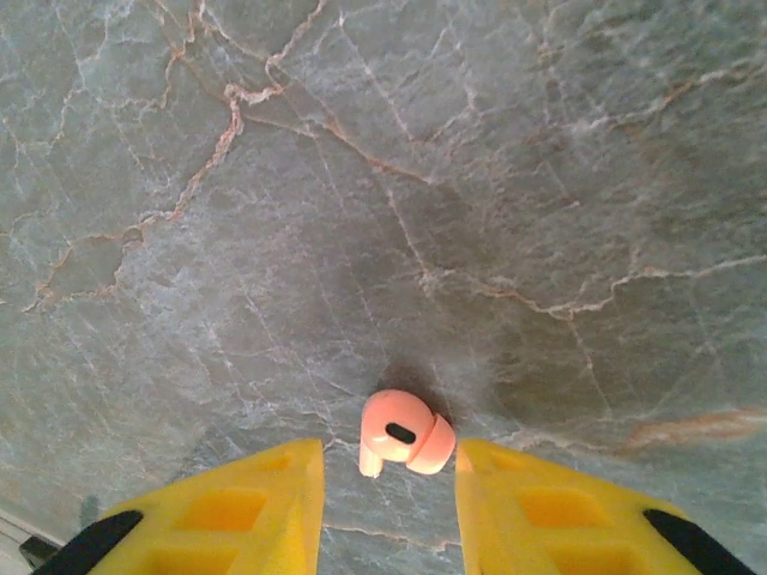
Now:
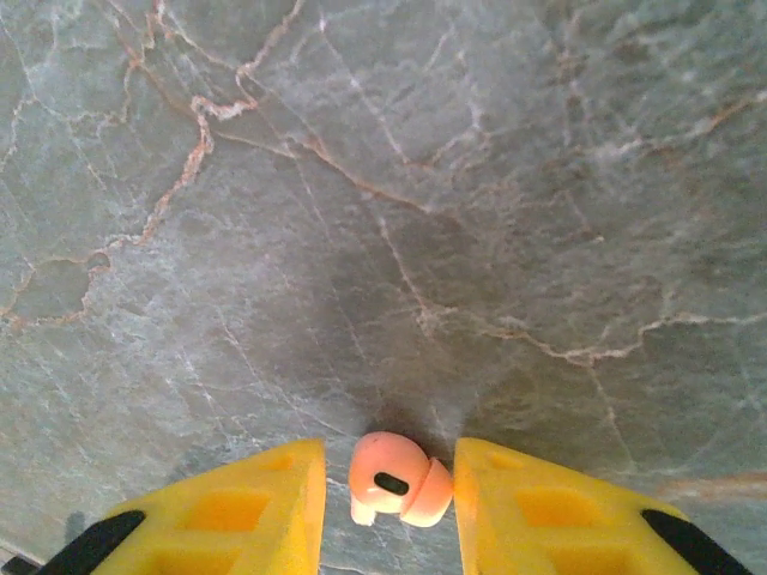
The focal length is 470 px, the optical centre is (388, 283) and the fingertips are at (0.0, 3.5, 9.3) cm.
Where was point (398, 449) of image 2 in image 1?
[405, 403]
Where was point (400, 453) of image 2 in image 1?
[407, 407]
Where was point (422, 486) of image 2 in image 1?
[427, 440]
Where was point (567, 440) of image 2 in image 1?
[552, 390]
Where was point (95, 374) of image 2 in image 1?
[122, 346]
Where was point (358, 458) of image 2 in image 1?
[369, 411]
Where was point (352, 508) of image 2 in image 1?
[362, 460]
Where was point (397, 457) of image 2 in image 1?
[404, 410]
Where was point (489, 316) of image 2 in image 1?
[483, 277]
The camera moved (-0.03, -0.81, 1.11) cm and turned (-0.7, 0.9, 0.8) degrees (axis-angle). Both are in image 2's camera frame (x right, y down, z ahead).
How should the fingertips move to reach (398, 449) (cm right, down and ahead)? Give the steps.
Same point in image 1: (405, 403)
Lens distortion: small
With the camera's turn undone = (405, 403) rotated by (0.7, -0.9, -0.8) degrees = (399, 397)
Shift in y = 397 − 449 = -52 px
Pixels from centre = 397 − 283 = 114 px
Depth = (focal length × move down − pixels from centre × move ahead) ÷ shift = (470 × (-0.81) − 114 × 1.11) ÷ (-52) = (-380.7 − 126.54) ÷ (-52) = -507.24 ÷ (-52) = 9.8 cm
Right of the camera = (x − centre x) × depth ÷ focal length = (398 − 388) × 9.8 ÷ 470 = 0.2 cm
Down from the camera = (y − centre y) × depth ÷ focal length = (449 − 283) × 9.8 ÷ 470 = 3.5 cm
Offset = (right, down, depth) − fingertips = (0.2, 3.5, 9.8) − (0.0, 3.5, 9.3) = (0.2, 0.0, 0.5) cm
Would closing now pinch that exact spot? yes
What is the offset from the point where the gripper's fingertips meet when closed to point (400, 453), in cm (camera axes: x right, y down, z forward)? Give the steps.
Same point in image 1: (407, 407)
Lens distortion: small
With the camera's turn undone = (407, 407) rotated by (0.7, -0.9, -0.8) degrees = (401, 401)
Shift in y = 401 − 453 = -52 px
Pixels from centre = 401 − 283 = 118 px
Depth = (focal length × move down − pixels from centre × move ahead) ÷ shift = (470 × (-0.81) − 118 × 1.11) ÷ (-52) = (-380.7 − 130.98) ÷ (-52) = -511.68 ÷ (-52) = 9.8 cm
Right of the camera = (x − centre x) × depth ÷ focal length = (400 − 388) × 9.8 ÷ 470 = 0.3 cm
Down from the camera = (y − centre y) × depth ÷ focal length = (453 − 283) × 9.8 ÷ 470 = 3.5 cm
Offset = (right, down, depth) − fingertips = (0.3, 3.5, 9.8) − (0.0, 3.5, 9.3) = (0.3, 0.0, 0.5) cm
Would closing now pinch that exact spot? yes
